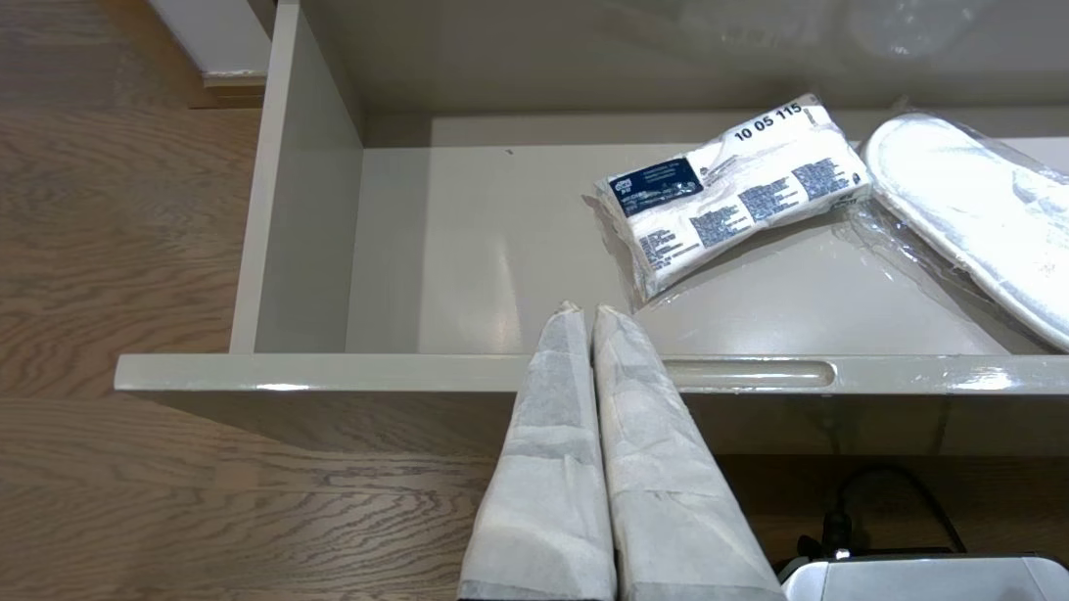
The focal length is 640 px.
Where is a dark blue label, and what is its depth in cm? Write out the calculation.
Position in the image: (656, 187)
Endpoints: (618, 199), (694, 172)
Size in pixels = sqrt((694 - 618)^2 + (199 - 172)^2) = 81 px
Actual size: about 6.8 cm
Distance = focal length * actual size / size in pixels = 640 * 6.8 / 81 = 53.7 cm
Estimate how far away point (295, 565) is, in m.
0.86
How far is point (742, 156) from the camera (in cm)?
51.9
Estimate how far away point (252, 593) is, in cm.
85.9
